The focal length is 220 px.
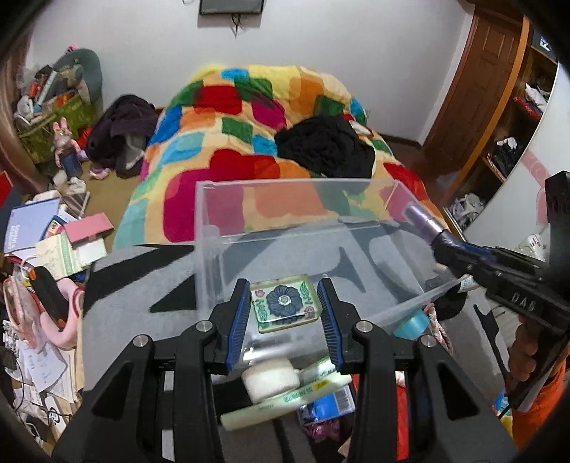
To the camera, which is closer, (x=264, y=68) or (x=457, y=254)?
(x=457, y=254)

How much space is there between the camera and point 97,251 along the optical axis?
0.425 m

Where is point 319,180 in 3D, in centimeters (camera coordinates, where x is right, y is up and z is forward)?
(3.8, 5.5, 23.3)

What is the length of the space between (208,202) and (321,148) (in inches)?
18.79

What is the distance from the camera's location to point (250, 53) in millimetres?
1141

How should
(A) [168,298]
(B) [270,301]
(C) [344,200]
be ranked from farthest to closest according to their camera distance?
(C) [344,200] > (A) [168,298] > (B) [270,301]

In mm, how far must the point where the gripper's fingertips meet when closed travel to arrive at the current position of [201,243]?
67

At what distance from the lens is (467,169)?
1.008 metres

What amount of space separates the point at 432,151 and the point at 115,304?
8.587 ft

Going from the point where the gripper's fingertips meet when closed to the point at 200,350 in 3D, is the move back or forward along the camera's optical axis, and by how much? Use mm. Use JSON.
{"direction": "back", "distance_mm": 68}

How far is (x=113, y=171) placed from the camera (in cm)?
64.3

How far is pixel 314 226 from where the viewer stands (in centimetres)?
28.3

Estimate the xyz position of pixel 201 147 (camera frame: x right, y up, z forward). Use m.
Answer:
(-0.208, 0.203, 0.488)

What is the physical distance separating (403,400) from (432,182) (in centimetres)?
206.6

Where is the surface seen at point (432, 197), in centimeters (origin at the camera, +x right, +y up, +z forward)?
(121.0, 26.7, 149.7)

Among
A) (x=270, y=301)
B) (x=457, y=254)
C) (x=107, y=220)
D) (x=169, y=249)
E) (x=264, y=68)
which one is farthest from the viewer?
(x=264, y=68)

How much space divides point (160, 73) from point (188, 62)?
215 mm

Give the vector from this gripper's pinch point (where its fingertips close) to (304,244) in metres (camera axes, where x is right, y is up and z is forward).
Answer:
(0.023, 0.018, 0.133)

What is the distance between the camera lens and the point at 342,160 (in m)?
0.632

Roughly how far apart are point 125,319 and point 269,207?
0.645 feet

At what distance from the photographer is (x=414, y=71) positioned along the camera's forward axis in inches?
53.27

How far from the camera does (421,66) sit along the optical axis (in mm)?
1295

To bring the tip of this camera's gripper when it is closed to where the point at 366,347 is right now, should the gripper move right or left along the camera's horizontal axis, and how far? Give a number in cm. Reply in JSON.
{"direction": "right", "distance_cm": 2.9}

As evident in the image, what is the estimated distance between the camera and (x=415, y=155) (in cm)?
197.7

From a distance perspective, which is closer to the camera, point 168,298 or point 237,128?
point 168,298

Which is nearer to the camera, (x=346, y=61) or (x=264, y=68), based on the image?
(x=264, y=68)

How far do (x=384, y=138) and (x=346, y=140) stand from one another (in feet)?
5.575
